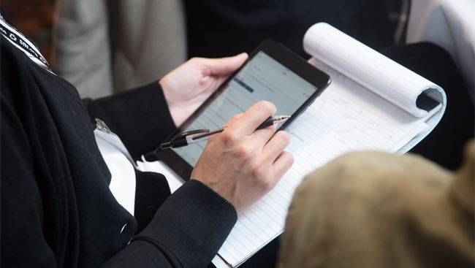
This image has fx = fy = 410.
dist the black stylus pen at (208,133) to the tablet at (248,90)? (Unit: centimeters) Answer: Going straight from the black stylus pen at (208,133) to the tablet at (248,90) covers 7.8 cm.
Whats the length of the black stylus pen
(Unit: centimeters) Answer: In the real world, the longest dimension of the black stylus pen is about 13.0 cm.
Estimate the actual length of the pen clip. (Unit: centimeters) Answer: The longest visible dimension of the pen clip is 3.7 cm.
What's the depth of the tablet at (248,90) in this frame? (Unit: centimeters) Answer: The tablet at (248,90) has a depth from the camera of 45.1 cm.
